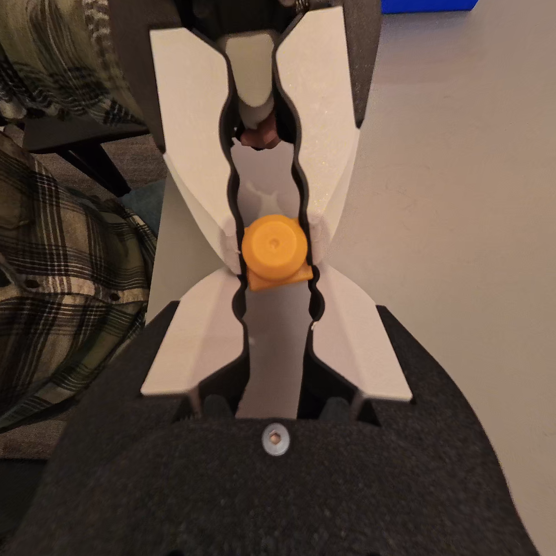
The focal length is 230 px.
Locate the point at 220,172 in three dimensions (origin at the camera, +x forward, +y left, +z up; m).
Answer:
(0.090, 0.022, 0.041)

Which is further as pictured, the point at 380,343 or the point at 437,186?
the point at 437,186

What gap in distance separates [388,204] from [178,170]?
252mm

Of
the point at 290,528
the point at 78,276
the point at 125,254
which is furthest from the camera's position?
the point at 125,254

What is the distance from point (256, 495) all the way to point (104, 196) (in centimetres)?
146.1

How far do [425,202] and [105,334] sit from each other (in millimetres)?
469

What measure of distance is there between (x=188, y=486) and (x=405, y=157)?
1.143 ft

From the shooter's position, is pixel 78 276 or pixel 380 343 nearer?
pixel 380 343

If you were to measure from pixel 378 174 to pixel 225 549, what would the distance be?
0.324 metres

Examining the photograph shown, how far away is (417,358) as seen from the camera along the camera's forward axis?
7.2cm

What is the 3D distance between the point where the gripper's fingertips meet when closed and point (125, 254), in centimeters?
35.0

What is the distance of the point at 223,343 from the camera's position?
75mm

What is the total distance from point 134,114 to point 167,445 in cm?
29.5

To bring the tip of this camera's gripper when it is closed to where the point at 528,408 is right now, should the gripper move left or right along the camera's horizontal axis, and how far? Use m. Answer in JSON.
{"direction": "right", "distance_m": 0.238}

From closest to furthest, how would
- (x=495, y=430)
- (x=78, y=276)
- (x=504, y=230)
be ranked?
(x=495, y=430) → (x=504, y=230) → (x=78, y=276)

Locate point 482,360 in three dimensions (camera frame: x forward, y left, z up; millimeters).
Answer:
(233, -204, -82)

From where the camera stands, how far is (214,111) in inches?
3.44

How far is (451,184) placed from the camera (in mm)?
271

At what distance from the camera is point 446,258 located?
10.06 inches

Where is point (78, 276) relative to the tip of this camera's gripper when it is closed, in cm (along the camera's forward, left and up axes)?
(15.1, 25.2, -0.7)

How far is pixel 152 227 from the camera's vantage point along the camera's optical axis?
45.4 centimetres

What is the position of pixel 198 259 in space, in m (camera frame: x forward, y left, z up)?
(0.280, 0.095, 0.022)

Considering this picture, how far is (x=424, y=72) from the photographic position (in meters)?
0.304

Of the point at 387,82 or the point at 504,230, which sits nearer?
the point at 504,230

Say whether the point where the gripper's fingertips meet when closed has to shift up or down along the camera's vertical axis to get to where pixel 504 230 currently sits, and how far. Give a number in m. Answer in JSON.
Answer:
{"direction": "up", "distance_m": 0.042}

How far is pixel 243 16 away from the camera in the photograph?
0.091 meters

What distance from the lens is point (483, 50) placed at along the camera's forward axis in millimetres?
303
